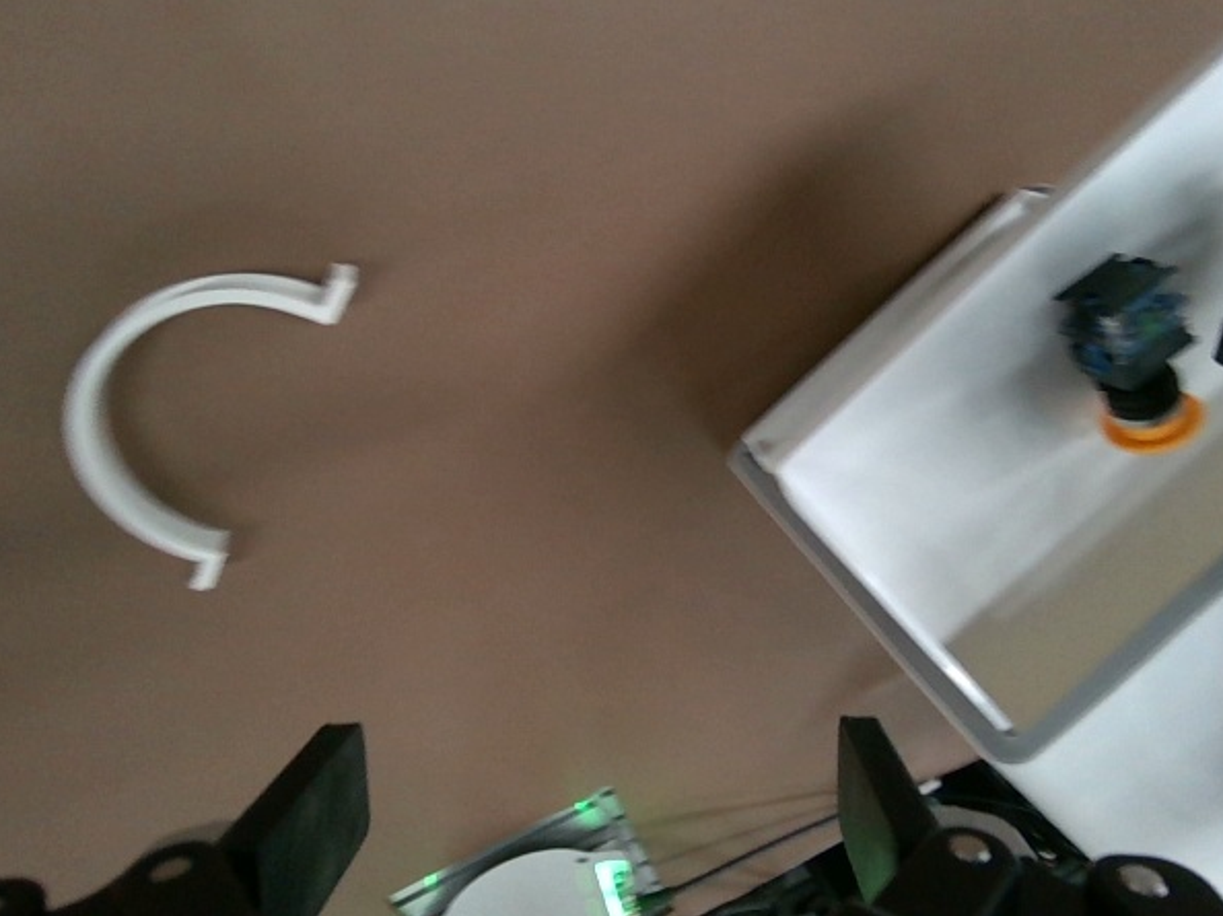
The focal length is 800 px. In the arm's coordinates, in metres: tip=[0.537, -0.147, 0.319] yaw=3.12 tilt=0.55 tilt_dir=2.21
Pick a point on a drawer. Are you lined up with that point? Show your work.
Drawer: pixel (921, 468)
Going straight down, the gripper lands at: (425, 279)
Gap right in the picture ≈ 0.176 m
Gap up in the picture ≈ -0.046 m
Picture right, in the arm's axes = (cos(yaw), sin(yaw)) = (cos(3.12), sin(3.12)) = (-1.000, 0.022)
Picture up, in the arm's axes = (-sin(yaw), cos(yaw)) = (-0.022, -1.000)
Move = gap right × picture right + gap up × picture up = 0.176 × (-1.000, 0.022) + (-0.046) × (-0.022, -1.000) = (-0.175, 0.050) m
New position = tip + move = (0.537, -0.147) + (-0.175, 0.050) = (0.362, -0.097) m
Distance to move = √((-0.175)² + 0.050²) = 0.182 m
Lined up (within 0.02 m)? 0.182 ≥ 0.02, so no
